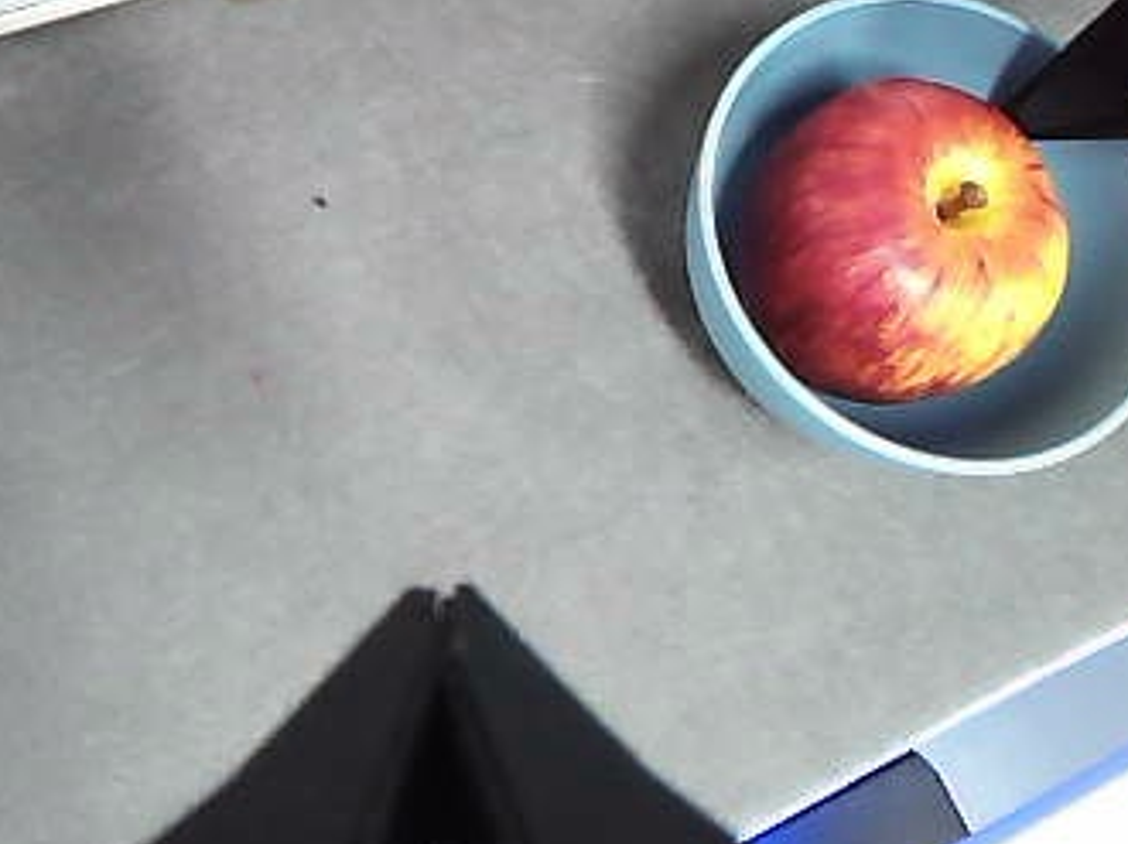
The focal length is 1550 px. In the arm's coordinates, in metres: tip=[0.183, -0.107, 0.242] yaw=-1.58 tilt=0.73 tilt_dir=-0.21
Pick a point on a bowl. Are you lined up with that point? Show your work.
Bowl: pixel (1092, 363)
Where the gripper would land if lowered straight down: (269, 798)
Error right in the image ≈ 0.190 m
Error up in the image ≈ 0.097 m
Image right, in the arm's axes = (cos(yaw), sin(yaw)) = (cos(-1.58), sin(-1.58)) = (-0.009, -1.000)
Image up, in the arm's axes = (-sin(yaw), cos(yaw)) = (1.000, -0.009)
Move = error right × image right + error up × image up = 0.190 × (-0.009, -1.000) + 0.097 × (1.000, -0.009) = (0.095, -0.191) m
Goal = tip + move = (0.183, -0.107) + (0.095, -0.191) = (0.278, -0.298) m
Length of the move = √(0.095² + (-0.191)²) = 0.213 m
Lined up (within 0.02 m)? 0.213 ≥ 0.02, so no
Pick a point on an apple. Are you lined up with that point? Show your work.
Apple: pixel (904, 254)
Where the gripper would land if lowered straight down: (269, 798)
Error right in the image ≈ 0.133 m
Error up in the image ≈ 0.112 m
Image right, in the arm's axes = (cos(yaw), sin(yaw)) = (cos(-1.58), sin(-1.58)) = (-0.009, -1.000)
Image up, in the arm's axes = (-sin(yaw), cos(yaw)) = (1.000, -0.009)
Move = error right × image right + error up × image up = 0.133 × (-0.009, -1.000) + 0.112 × (1.000, -0.009) = (0.111, -0.134) m
Goal = tip + move = (0.183, -0.107) + (0.111, -0.134) = (0.294, -0.241) m
Length of the move = √(0.111² + (-0.134)²) = 0.174 m
Lined up (within 0.02 m)? 0.174 ≥ 0.02, so no
